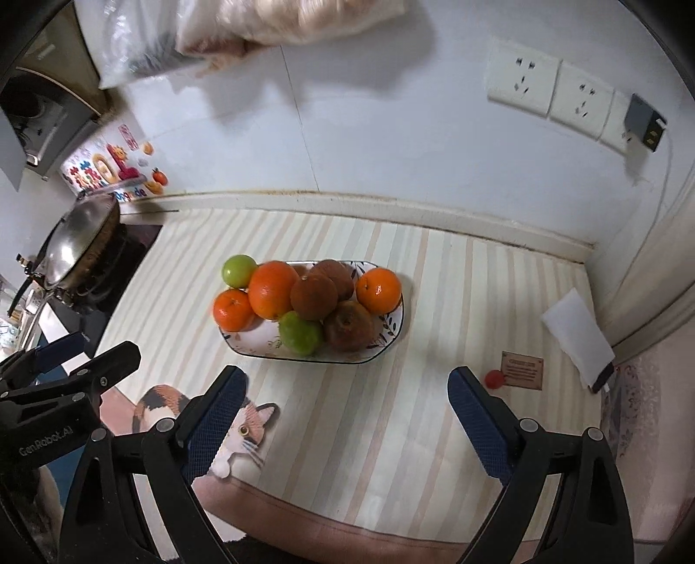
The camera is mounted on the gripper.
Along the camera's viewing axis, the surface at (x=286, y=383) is 34.8 centimetres out.
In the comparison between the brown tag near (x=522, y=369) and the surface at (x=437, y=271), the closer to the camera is the brown tag near (x=522, y=369).
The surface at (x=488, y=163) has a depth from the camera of 31.7 centimetres.
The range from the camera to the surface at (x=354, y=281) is 40.6 centimetres.
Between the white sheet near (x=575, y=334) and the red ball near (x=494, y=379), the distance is 17.4 centimetres.
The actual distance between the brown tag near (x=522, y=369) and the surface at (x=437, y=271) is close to 20.3 centimetres.
